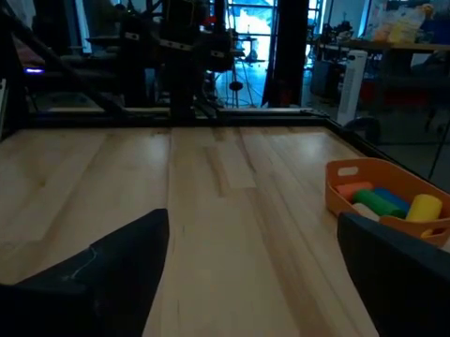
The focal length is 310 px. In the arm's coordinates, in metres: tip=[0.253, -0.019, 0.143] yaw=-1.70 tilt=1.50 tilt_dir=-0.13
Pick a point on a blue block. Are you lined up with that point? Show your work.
Blue block: at (382, 192)
Spot straight below the gripper: below the picture
Gap right in the picture ≈ 0.199 m
Gap up in the picture ≈ 0.268 m
Picture right, in the arm's axes = (cos(yaw), sin(yaw)) = (cos(-1.70), sin(-1.70)) = (-0.129, -0.992)
Picture up, in the arm's axes = (-sin(yaw), cos(yaw)) = (0.992, -0.129)
Move = gap right × picture right + gap up × picture up = 0.199 × (-0.129, -0.992) + 0.268 × (0.992, -0.129) = (0.240, -0.232) m
Goal = tip + move = (0.253, -0.019) + (0.240, -0.232) = (0.493, -0.251) m
Distance to move = √(0.240² + (-0.232)²) = 0.334 m
Lined up (within 0.02 m)? 0.334 ≥ 0.02, so no
